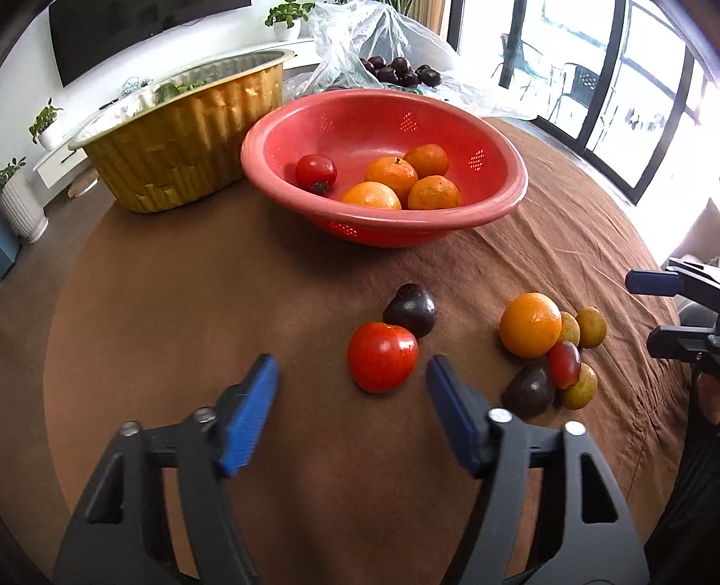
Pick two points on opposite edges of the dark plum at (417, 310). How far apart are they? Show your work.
Physical size ≈ 2.5 cm
Opposite edges: (392, 298), (436, 320)
Size in the image = √((436 - 392)² + (320 - 298)²) = 49 px
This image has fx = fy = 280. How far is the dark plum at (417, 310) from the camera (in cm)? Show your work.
Distance = focal length · physical size / size in the image = 280 · 2.5 / 49 = 14.3 cm
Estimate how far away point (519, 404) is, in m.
0.112
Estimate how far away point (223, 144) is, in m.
0.180
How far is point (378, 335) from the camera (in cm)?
11.8
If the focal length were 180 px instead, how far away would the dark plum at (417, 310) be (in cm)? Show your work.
Distance = focal length · physical size / size in the image = 180 · 2.5 / 49 = 9.2 cm
